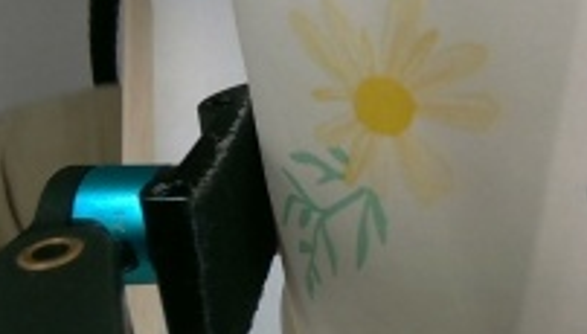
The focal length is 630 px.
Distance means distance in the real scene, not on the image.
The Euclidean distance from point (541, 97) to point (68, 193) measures 6 cm.
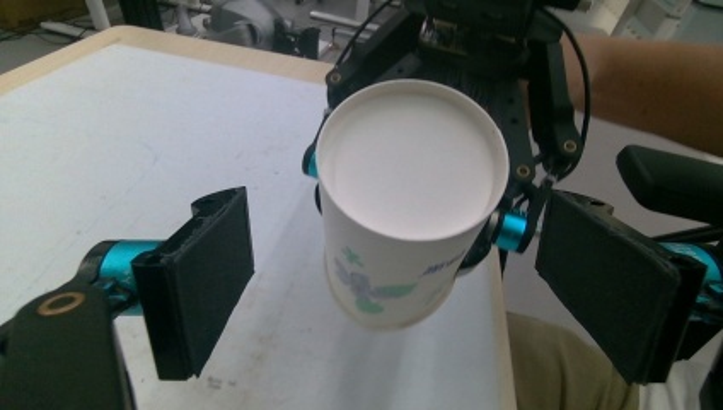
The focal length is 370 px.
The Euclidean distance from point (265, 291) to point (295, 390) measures 7 cm.
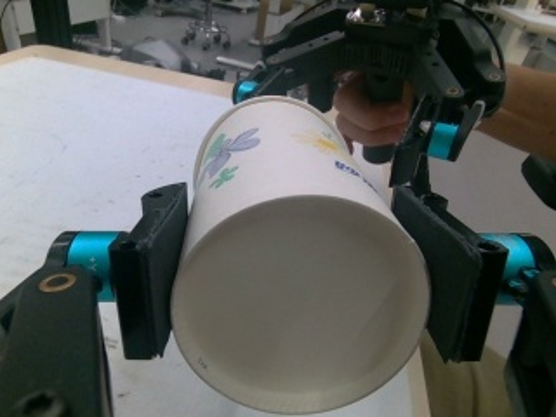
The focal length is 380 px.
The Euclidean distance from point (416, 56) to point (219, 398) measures 20 cm.
